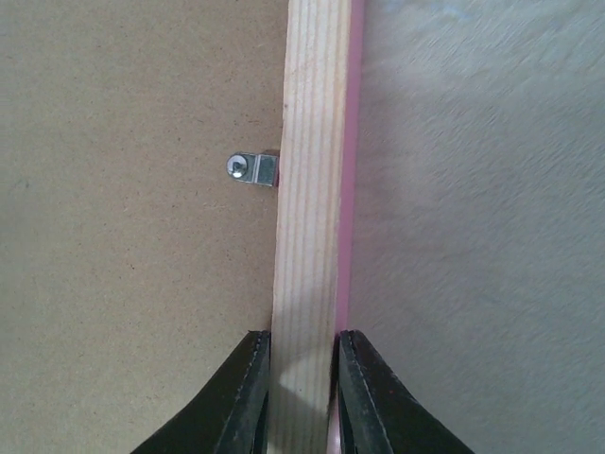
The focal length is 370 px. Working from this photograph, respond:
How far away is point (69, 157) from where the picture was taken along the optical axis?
12.8 centimetres

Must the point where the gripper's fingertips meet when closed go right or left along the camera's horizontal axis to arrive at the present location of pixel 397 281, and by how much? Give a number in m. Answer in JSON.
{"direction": "right", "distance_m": 0.025}

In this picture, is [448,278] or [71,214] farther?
[71,214]

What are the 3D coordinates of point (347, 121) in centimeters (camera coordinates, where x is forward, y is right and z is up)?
(8.8, 1.1, 2.5)

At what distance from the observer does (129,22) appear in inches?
4.77

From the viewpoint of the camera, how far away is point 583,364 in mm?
87

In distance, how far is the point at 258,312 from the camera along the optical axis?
110mm

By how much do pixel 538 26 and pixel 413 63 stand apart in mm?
30

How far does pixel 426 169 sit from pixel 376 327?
45 mm

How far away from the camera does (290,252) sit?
0.288 feet

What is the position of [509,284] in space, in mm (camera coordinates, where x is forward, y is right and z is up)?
(92, 52, -15)

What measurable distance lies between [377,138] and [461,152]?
0.86 inches

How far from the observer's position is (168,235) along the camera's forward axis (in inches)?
4.62

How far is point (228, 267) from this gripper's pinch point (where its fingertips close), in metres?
0.035

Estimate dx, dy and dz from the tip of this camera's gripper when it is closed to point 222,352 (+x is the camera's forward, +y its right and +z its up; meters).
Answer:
(0.018, -0.025, -0.006)

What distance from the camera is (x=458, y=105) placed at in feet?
0.312

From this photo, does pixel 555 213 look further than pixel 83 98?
No

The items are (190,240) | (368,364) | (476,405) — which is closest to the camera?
(368,364)

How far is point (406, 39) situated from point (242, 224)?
69 mm

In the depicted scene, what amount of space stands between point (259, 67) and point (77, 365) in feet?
0.385

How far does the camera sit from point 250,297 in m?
0.110

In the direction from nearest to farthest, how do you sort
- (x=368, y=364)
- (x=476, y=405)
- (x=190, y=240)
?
(x=368, y=364) < (x=476, y=405) < (x=190, y=240)

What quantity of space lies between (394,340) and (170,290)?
0.229ft

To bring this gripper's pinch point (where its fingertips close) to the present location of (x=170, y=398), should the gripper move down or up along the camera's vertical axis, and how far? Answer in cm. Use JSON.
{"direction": "down", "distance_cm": 2.3}

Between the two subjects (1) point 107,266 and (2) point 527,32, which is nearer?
(2) point 527,32

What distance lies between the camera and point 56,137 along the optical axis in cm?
12.9

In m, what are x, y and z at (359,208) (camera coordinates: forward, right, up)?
(0.102, 0.016, 0.005)
